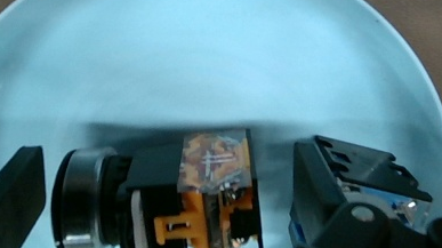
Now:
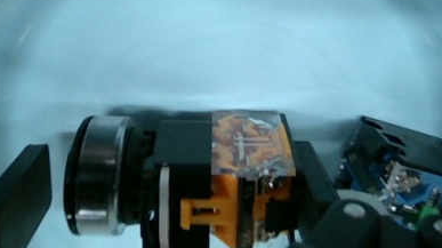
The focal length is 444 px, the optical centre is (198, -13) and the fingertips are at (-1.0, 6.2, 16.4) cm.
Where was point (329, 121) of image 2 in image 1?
[287, 140]
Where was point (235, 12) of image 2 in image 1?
[201, 44]
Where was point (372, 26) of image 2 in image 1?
[324, 54]
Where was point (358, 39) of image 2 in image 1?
[311, 66]
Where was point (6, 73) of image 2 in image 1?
[2, 91]
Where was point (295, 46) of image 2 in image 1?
[255, 73]
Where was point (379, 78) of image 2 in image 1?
[331, 100]
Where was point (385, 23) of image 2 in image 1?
[335, 51]
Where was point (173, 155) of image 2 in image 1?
[145, 179]
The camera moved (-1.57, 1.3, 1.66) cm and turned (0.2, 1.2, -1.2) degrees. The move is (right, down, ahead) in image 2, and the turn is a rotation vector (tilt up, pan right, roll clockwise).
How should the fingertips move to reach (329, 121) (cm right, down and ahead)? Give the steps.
In image 1: (287, 140)
Lens distortion: small
Without the rotation = (287, 140) rotated by (-0.2, -1.2, 1.2) degrees = (274, 143)
Disparity in x = 274 - 329 = -55 px
Pixels from centre = 274 - 198 = 76 px
Depth = (focal length · move right - pixels from centre · move ahead) / disparity = (444 · (-1.57) - 76 · 1.66) / (-55) = (-697.08 - 126.16) / (-55) = -823.24 / (-55) = 15.0 cm
Right of the camera = (x - centre x) · depth / focal length = (329 - 198) · 15.0 / 444 = 4.4 cm
Down from the camera = (y - centre y) · depth / focal length = (121 - (-13)) · 15.0 / 444 = 4.5 cm
Offset = (right, down, depth) - fingertips = (4.4, 4.5, 15.0) - (-1.0, 6.2, 16.4) = (5.4, -1.7, -1.4) cm
Between the fingers? no
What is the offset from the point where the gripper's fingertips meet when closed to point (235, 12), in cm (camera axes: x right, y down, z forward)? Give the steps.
In image 1: (201, 44)
Lens distortion: small
Without the rotation = (201, 44) rotated by (-0.2, -1.2, 1.2) degrees = (190, 46)
Disparity in x = 190 - 235 = -45 px
Pixels from centre = 190 - 198 = -8 px
Depth = (focal length · move right - pixels from centre · move ahead) / disparity = (444 · (-1.57) - (-8) · 1.66) / (-45) = (-697.08 - (-13.28)) / (-45) = -683.8 / (-45) = 15.2 cm
Right of the camera = (x - centre x) · depth / focal length = (235 - 198) · 15.2 / 444 = 1.3 cm
Down from the camera = (y - centre y) · depth / focal length = (12 - (-13)) · 15.2 / 444 = 0.9 cm
Offset = (right, down, depth) - fingertips = (1.3, 0.9, 15.2) - (-1.0, 6.2, 16.4) = (2.3, -5.3, -1.2) cm
Between the fingers? no
